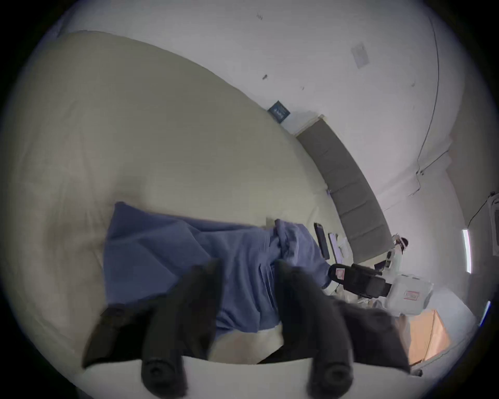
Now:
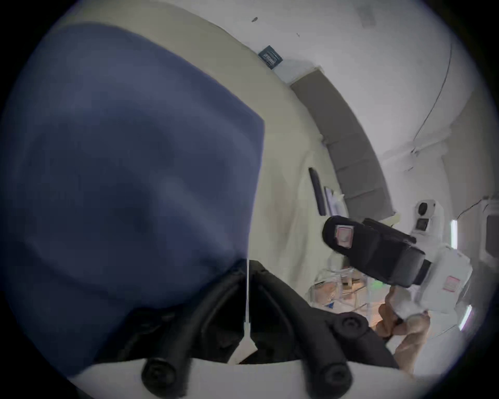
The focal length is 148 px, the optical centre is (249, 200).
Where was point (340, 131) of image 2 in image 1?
[342, 178]
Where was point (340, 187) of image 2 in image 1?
[343, 230]
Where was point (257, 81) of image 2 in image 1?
[272, 156]
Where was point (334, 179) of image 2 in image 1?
[339, 223]
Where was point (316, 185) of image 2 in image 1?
[320, 236]
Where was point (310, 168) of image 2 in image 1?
[315, 223]
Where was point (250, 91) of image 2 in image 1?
[269, 174]
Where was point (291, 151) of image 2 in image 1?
[299, 217]
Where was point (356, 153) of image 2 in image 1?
[357, 198]
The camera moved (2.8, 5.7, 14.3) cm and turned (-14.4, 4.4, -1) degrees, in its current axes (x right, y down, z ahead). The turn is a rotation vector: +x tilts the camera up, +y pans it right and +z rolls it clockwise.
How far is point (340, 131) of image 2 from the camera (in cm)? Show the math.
In image 1: (342, 178)
Lens distortion: too large to triangulate
Estimated depth ≈ 70.7 cm
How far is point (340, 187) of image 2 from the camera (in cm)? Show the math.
In image 1: (343, 230)
Lens distortion: too large to triangulate
Estimated depth ≈ 72.4 cm
